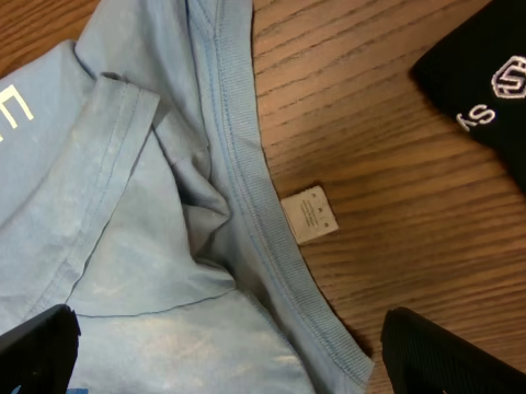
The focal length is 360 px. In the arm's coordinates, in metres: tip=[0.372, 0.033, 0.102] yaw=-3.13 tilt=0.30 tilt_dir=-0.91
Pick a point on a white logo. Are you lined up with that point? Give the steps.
White logo: pixel (511, 81)
Spot straight below the gripper: (266, 220)
Gap right in the picture ≈ 0.104 m
Gap up in the picture ≈ 0.072 m
Picture right, in the arm's axes = (cos(yaw), sin(yaw)) = (cos(-3.13), sin(-3.13)) = (-1.000, -0.012)
Picture up, in the arm's axes = (-sin(yaw), cos(yaw)) = (0.012, -1.000)
Move = gap right * picture right + gap up * picture up = 0.104 * (-1.000, -0.012) + 0.072 * (0.012, -1.000) = (-0.103, -0.073) m
Goal = tip + move = (0.372, 0.033) + (-0.103, -0.073) = (0.269, -0.040) m
Length of the move = sqrt((-0.103)^2 + (-0.073)^2) = 0.126 m
Lined up (within 0.02 m)? 0.126 >= 0.02, so no
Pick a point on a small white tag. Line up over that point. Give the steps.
Small white tag: pixel (306, 206)
Spot straight below the gripper: (266, 220)
Gap right in the picture ≈ 0.021 m
Gap up in the picture ≈ 0.009 m
Picture right, in the arm's axes = (cos(yaw), sin(yaw)) = (cos(-3.13), sin(-3.13)) = (-1.000, -0.012)
Picture up, in the arm's axes = (-sin(yaw), cos(yaw)) = (0.012, -1.000)
Move = gap right * picture right + gap up * picture up = 0.021 * (-1.000, -0.012) + 0.009 * (0.012, -1.000) = (-0.021, -0.009) m
Goal = tip + move = (0.372, 0.033) + (-0.021, -0.009) = (0.351, 0.024) m
Length of the move = sqrt((-0.021)^2 + (-0.009)^2) = 0.023 m
Already lined up (within 0.02 m)? 0.023 >= 0.02, so no
